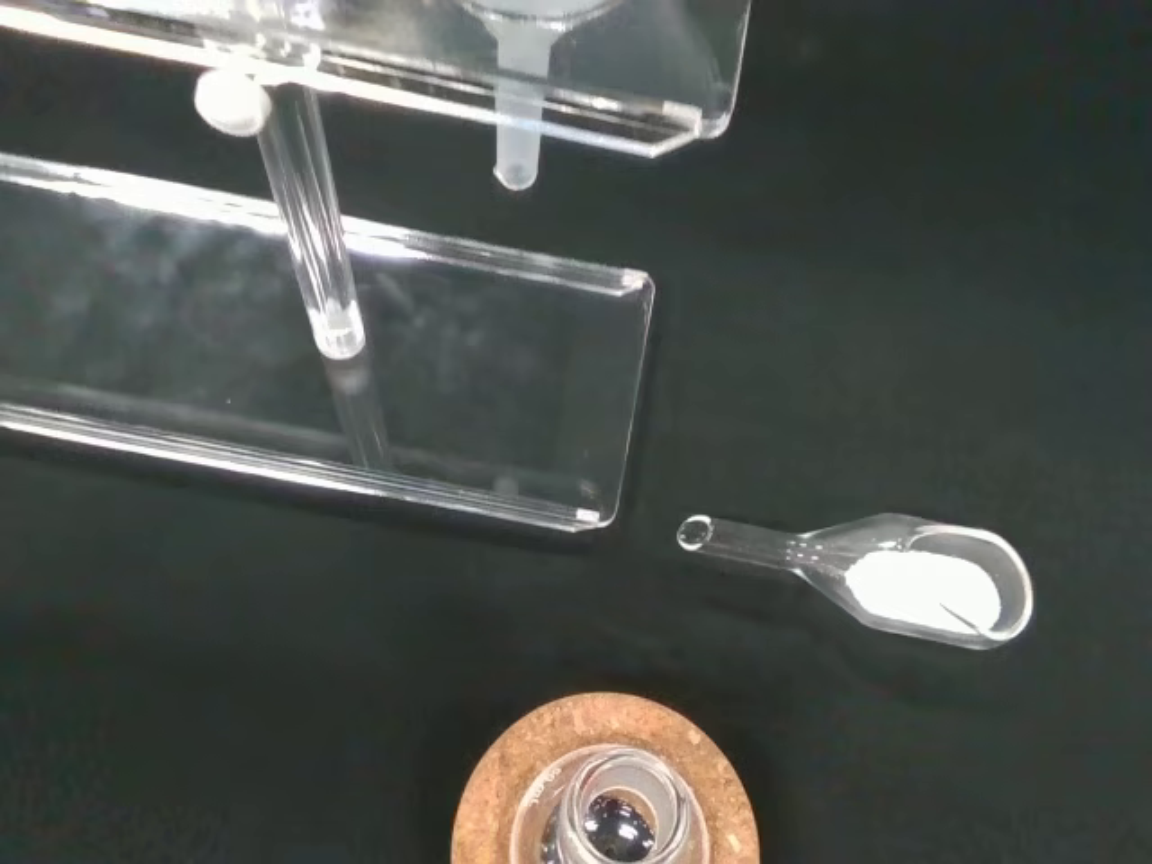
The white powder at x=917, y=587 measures 2.2cm across.
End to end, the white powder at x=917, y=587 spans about 4.6cm.
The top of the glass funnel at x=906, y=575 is 1.5cm above the table.
